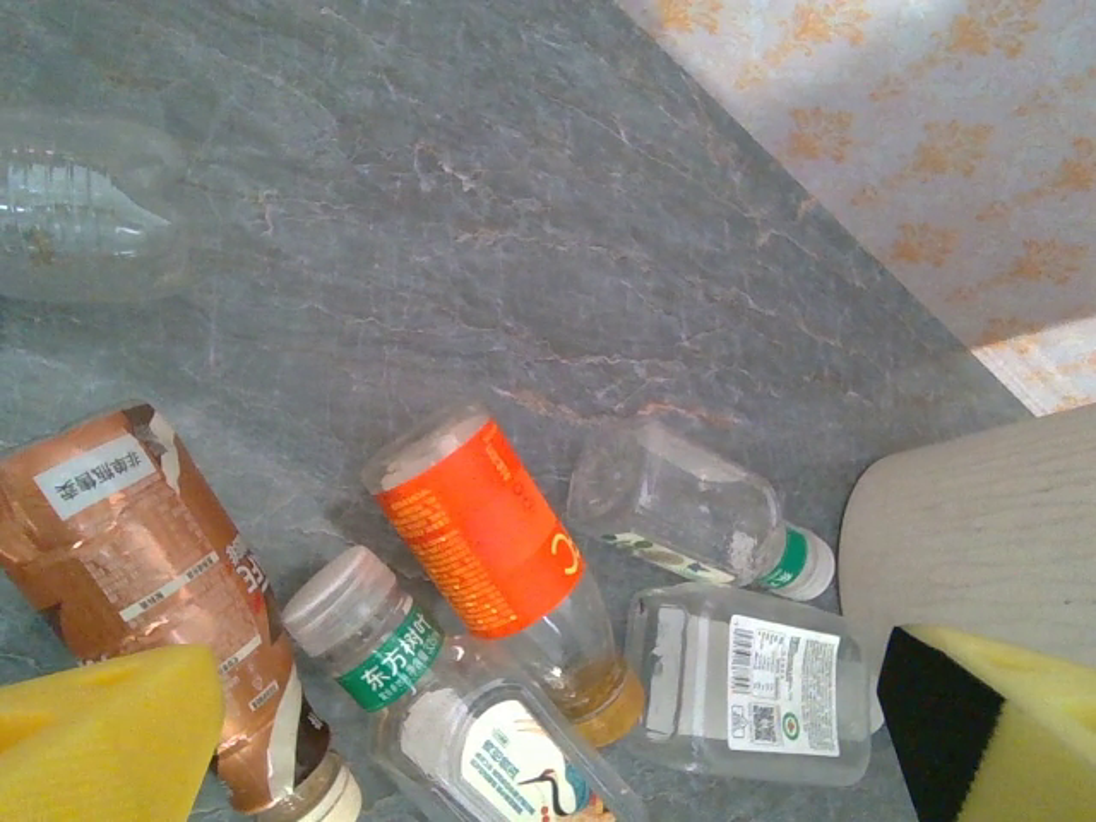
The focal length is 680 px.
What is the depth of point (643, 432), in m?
0.326
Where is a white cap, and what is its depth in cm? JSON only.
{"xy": [345, 595], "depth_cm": 23.6}
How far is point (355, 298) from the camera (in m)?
0.314
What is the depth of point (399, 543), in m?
0.299
